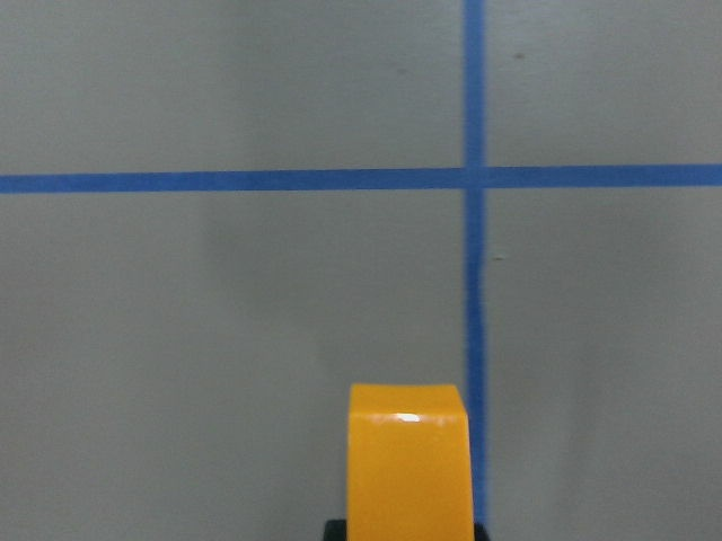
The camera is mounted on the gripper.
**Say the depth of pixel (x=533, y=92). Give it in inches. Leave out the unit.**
9.8

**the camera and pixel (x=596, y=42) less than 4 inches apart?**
No.

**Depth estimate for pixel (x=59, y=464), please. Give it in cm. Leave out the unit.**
28.1

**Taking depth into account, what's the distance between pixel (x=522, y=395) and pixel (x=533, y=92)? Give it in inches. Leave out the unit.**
5.7

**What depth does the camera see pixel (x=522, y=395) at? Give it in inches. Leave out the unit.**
9.9

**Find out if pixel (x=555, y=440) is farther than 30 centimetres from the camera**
No.

